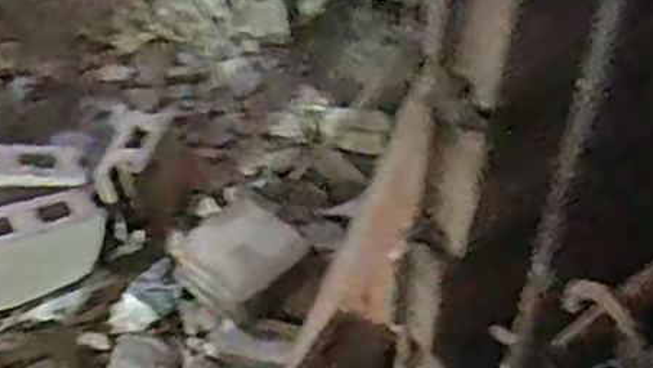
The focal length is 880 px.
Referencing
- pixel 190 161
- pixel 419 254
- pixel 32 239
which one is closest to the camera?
pixel 419 254

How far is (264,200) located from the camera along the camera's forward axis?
1942 millimetres

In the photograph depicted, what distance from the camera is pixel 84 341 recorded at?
1754 millimetres

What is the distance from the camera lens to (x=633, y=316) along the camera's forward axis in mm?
743

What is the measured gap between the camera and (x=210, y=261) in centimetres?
171.7

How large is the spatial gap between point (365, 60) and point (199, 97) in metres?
0.409

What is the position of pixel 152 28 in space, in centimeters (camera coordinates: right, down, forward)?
(-44.3, -39.7, 223.3)

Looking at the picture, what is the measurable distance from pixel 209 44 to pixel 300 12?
11.25 inches

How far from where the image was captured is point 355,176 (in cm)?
191.0

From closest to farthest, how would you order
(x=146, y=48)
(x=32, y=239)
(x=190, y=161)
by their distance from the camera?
(x=32, y=239) < (x=190, y=161) < (x=146, y=48)

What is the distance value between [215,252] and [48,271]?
33.5 cm

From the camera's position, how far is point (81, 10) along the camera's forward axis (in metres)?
2.215

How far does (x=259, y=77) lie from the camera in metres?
2.159

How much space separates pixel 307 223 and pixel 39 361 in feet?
1.944

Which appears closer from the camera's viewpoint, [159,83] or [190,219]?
[190,219]

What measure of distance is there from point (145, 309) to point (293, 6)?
3.126 ft

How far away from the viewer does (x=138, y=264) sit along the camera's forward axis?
73.09 inches

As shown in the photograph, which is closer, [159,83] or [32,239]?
[32,239]

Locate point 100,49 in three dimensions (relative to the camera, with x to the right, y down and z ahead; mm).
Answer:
(-550, -327, 2143)

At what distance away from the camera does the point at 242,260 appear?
69.07 inches

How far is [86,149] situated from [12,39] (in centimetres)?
38.1

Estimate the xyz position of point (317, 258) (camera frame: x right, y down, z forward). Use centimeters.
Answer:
(-1.8, 15.5, 184.1)

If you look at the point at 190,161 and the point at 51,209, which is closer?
the point at 51,209
